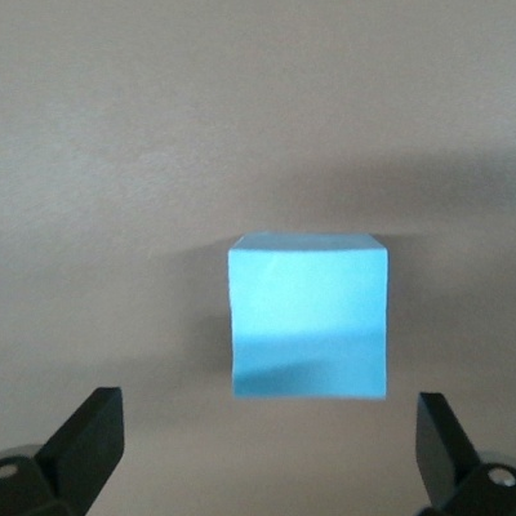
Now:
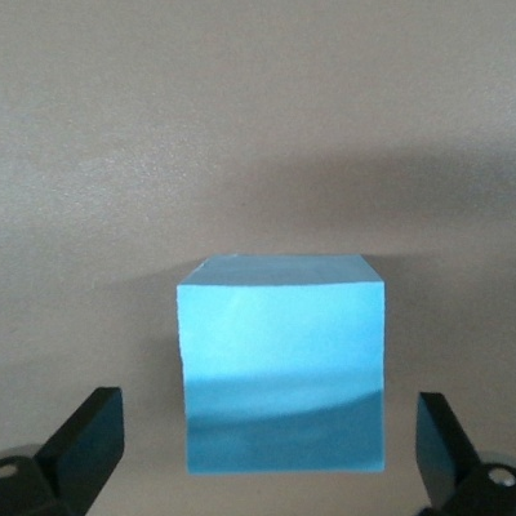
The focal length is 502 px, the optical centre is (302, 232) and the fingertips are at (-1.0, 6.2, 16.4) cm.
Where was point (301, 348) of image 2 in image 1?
[322, 302]
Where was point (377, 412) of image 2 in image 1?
[380, 353]
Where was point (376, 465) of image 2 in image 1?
[379, 393]
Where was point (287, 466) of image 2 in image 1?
[310, 393]
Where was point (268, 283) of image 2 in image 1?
[298, 249]
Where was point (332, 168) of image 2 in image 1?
[346, 162]
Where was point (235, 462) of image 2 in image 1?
[272, 388]
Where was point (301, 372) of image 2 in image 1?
[322, 321]
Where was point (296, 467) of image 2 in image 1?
[318, 393]
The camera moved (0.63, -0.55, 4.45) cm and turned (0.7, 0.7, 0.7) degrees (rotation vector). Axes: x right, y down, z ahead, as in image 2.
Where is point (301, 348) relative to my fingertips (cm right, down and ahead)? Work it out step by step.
Same point in image 1: (322, 302)
Lens distortion: small
With the camera's turn undone = (322, 302) rotated by (-0.7, -0.7, -0.7) degrees = (317, 308)
Disparity in y = 308 - 348 = -40 px
Pixels from centre = 308 - 232 = 76 px
Depth = (focal length * move down - pixels from centre * move ahead) / disparity = (502 * (-0.55) - 76 * 4.45) / (-40) = (-276.1 - 338.2) / (-40) = -614.3 / (-40) = 15.4 cm
Right of the camera = (x - centre x) * depth / focal length = (301 - 302) * 15.4 / 502 = 0.0 cm
Down from the camera = (y - centre y) * depth / focal length = (348 - 232) * 15.4 / 502 = 3.6 cm
Offset = (right, down, depth) - fingertips = (0.0, 3.6, 15.4) - (-1.0, 6.2, 16.4) = (1.0, -2.6, -1.0) cm
Would closing now pinch that exact spot? no
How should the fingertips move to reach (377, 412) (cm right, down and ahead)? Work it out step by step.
Same point in image 1: (380, 353)
Lens distortion: small
With the camera's turn undone = (380, 353) rotated by (-0.7, -0.7, -0.7) degrees = (375, 358)
Disparity in y = 358 - 412 = -54 px
Pixels from centre = 358 - 232 = 126 px
Depth = (focal length * move down - pixels from centre * move ahead) / disparity = (502 * (-0.55) - 126 * 4.45) / (-54) = (-276.1 - 560.7) / (-54) = -836.8 / (-54) = 15.5 cm
Right of the camera = (x - centre x) * depth / focal length = (377 - 302) * 15.5 / 502 = 2.3 cm
Down from the camera = (y - centre y) * depth / focal length = (412 - 232) * 15.5 / 502 = 5.6 cm
Offset = (right, down, depth) - fingertips = (2.3, 5.6, 15.5) - (-1.0, 6.2, 16.4) = (3.3, -0.6, -0.9) cm
Would closing now pinch that exact spot? maybe
